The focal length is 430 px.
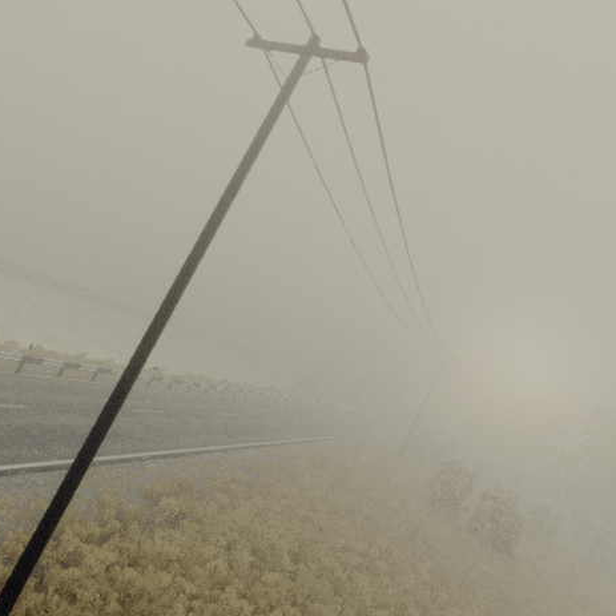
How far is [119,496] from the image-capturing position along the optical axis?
510 inches

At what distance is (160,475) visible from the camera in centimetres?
1642

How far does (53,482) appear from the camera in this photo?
13.1m

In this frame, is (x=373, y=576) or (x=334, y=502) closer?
(x=373, y=576)

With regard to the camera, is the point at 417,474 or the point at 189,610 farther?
the point at 417,474

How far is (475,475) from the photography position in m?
31.9

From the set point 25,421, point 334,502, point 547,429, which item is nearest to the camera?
point 25,421

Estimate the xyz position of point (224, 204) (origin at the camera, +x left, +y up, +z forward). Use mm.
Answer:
(1547, 1977, 8235)

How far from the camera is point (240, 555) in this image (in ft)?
42.2

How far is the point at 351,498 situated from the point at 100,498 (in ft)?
45.9

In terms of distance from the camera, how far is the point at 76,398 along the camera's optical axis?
64.2 ft

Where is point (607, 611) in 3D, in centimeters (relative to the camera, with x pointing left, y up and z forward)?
(-1683, -1698, 2283)

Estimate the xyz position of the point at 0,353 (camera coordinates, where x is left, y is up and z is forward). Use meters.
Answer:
(12.50, -1.85, 18.80)

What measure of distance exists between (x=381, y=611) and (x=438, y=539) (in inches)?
447

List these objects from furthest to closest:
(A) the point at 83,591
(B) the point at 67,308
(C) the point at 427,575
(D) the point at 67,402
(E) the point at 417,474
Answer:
1. (B) the point at 67,308
2. (E) the point at 417,474
3. (D) the point at 67,402
4. (C) the point at 427,575
5. (A) the point at 83,591

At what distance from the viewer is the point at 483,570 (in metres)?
21.0

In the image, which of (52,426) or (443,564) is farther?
(443,564)
